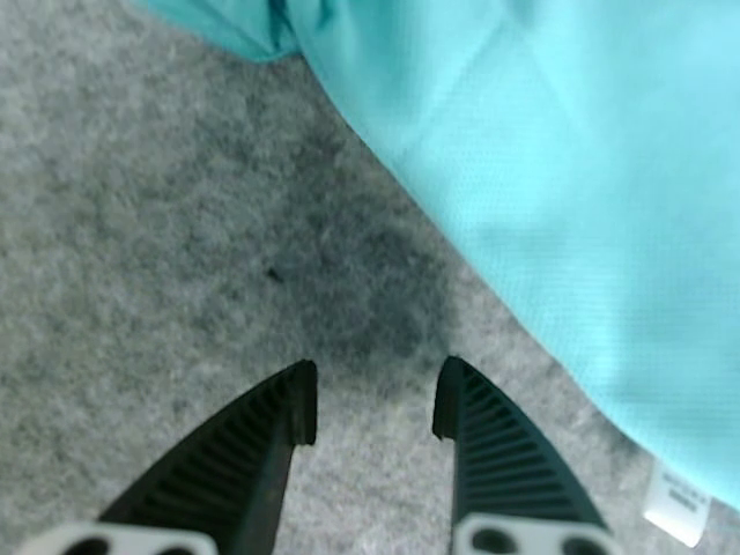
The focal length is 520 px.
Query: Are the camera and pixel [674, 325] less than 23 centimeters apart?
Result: yes
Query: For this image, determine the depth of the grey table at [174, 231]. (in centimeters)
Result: The camera depth at the grey table at [174, 231] is 13 centimeters.
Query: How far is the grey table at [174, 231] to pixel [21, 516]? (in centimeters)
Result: Going straight from the grey table at [174, 231] to pixel [21, 516] covers 8 centimeters.
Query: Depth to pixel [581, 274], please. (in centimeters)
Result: Pixel [581, 274] appears at a camera distance of 13 centimeters.
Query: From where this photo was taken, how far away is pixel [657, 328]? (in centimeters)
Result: The depth of pixel [657, 328] is 14 centimeters.
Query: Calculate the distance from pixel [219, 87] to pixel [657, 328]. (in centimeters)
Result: Straight-line distance, pixel [219, 87] to pixel [657, 328]: 13 centimeters.
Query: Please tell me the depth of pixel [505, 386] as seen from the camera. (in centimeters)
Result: Pixel [505, 386] lies at roughly 14 centimeters from the camera.
